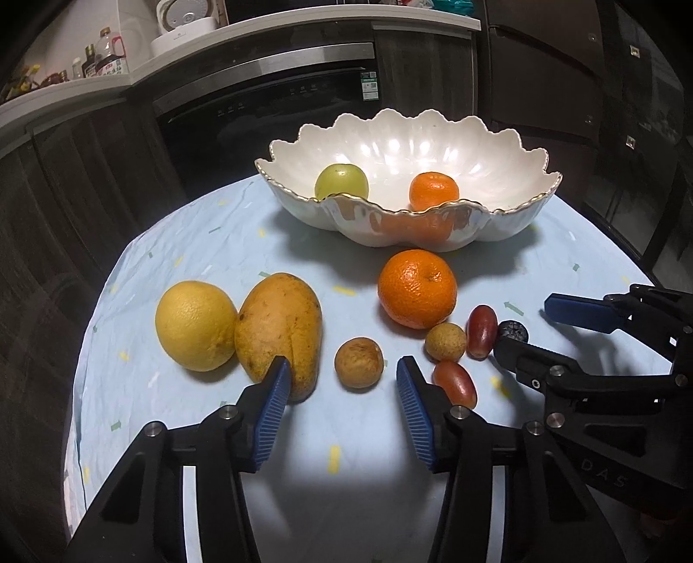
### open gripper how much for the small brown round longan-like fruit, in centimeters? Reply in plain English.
In reality, the small brown round longan-like fruit is 2.5 cm wide.

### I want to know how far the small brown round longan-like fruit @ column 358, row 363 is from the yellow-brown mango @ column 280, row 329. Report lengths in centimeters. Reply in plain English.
Measured in 3D, the distance from the small brown round longan-like fruit to the yellow-brown mango is 4.2 cm.

